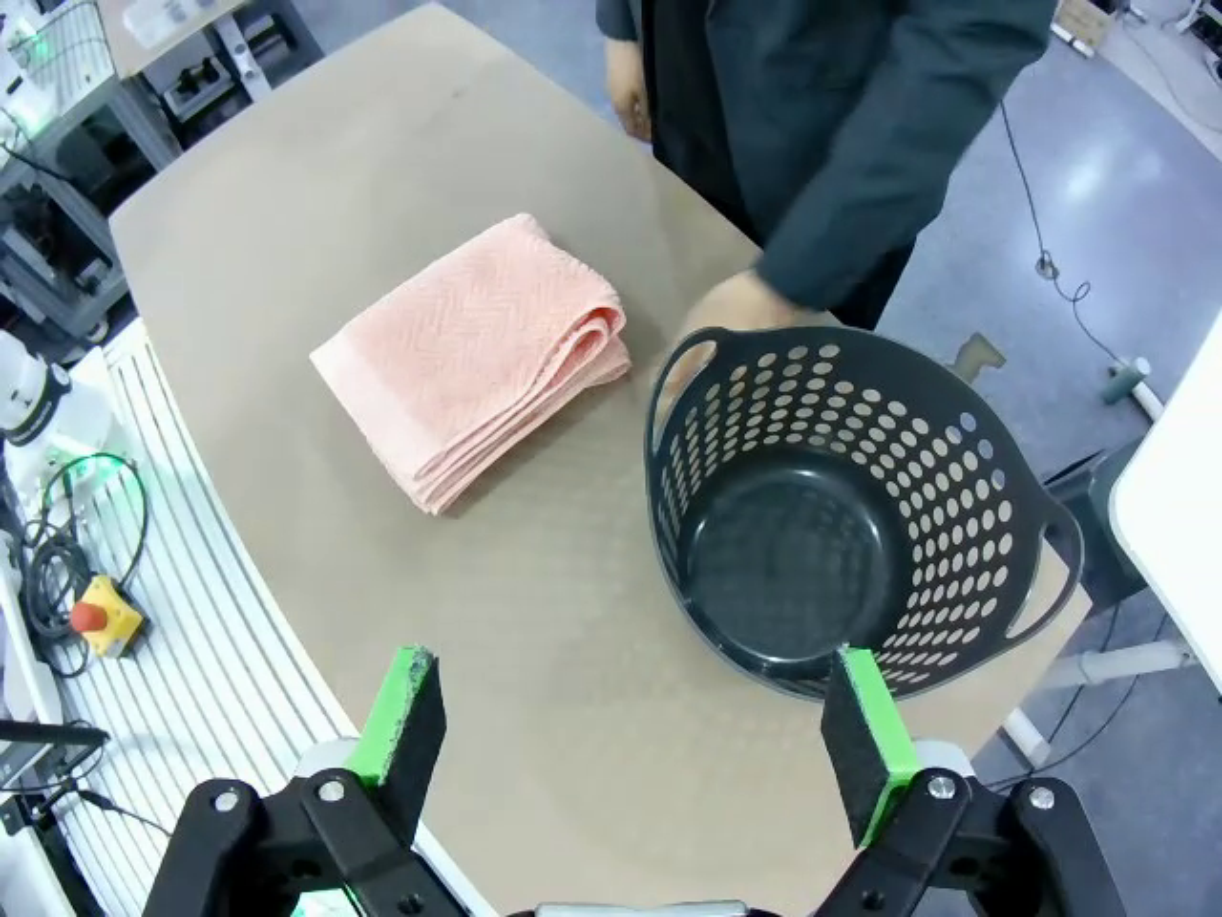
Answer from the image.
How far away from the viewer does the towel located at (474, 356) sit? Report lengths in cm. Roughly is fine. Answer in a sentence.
The towel located at (474, 356) has a depth from the camera of 60 cm.
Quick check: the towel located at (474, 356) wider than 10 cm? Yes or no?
yes
